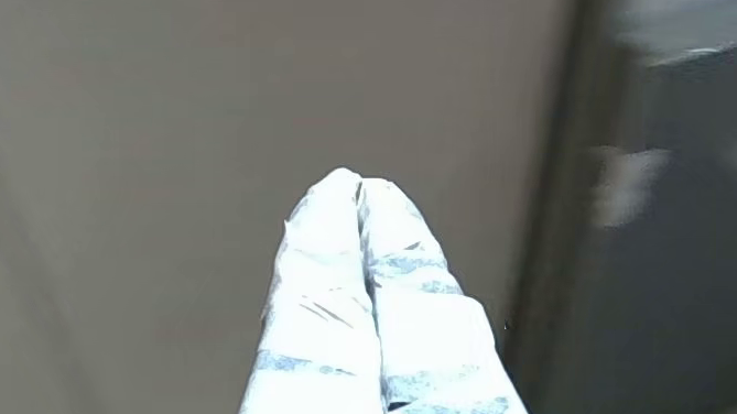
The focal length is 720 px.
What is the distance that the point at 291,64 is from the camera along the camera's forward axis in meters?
0.528

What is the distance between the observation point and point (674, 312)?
2.847 ft

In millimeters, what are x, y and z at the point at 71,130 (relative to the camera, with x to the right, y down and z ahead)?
(-206, -54, 483)

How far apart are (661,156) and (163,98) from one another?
0.440 meters

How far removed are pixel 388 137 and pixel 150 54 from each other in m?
0.215

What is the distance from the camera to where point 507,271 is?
2.649 feet

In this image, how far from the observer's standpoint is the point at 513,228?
2.503ft

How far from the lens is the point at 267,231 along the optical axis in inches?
24.09

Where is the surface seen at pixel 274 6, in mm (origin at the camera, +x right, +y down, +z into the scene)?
(-65, -138, 495)

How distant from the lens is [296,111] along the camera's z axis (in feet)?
1.817

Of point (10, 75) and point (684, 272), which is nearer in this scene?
point (10, 75)

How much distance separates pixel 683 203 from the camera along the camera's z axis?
72.4cm

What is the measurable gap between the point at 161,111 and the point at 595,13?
1.220 ft

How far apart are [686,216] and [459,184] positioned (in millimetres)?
236

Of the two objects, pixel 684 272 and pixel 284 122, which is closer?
pixel 284 122

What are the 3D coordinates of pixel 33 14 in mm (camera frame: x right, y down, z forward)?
(-205, -118, 427)

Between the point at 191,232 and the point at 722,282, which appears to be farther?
the point at 722,282

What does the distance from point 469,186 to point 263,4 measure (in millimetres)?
287

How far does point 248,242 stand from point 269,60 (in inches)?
6.69

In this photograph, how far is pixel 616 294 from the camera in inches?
31.07

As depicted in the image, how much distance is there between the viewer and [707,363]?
101.5 cm
